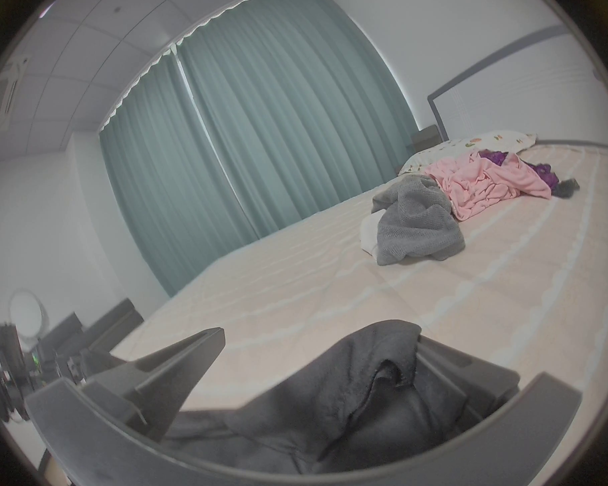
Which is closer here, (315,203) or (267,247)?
(267,247)

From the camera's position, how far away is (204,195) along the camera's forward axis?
144.0 cm

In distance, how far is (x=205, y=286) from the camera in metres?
0.663

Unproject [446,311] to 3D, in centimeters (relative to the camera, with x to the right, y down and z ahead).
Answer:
(13.9, 6.5, 13.3)

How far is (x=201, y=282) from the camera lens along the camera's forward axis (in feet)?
2.518

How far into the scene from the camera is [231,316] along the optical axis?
0.323m

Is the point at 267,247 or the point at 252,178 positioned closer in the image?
the point at 267,247

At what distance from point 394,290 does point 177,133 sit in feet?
6.668

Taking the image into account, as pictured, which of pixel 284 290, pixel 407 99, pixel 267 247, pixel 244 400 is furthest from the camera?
pixel 407 99

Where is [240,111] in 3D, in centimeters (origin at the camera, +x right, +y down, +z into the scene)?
(-52.7, -111.9, 119.5)

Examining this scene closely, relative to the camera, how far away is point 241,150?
4.277 feet

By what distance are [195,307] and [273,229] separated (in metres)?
1.088

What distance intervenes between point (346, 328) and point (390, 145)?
1.597 metres

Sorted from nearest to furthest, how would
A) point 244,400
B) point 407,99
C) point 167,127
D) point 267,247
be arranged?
point 244,400, point 267,247, point 407,99, point 167,127

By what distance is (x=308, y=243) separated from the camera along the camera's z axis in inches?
21.84

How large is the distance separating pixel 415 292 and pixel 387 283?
4.3cm

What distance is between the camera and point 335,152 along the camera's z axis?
1285mm

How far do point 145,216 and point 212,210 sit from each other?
96.0 cm

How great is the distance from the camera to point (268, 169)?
1.351 m

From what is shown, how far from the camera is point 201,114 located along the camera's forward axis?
47.15 inches

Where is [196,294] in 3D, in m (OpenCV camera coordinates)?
(-0.421, 0.204, 0.596)

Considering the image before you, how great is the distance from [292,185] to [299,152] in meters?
0.275
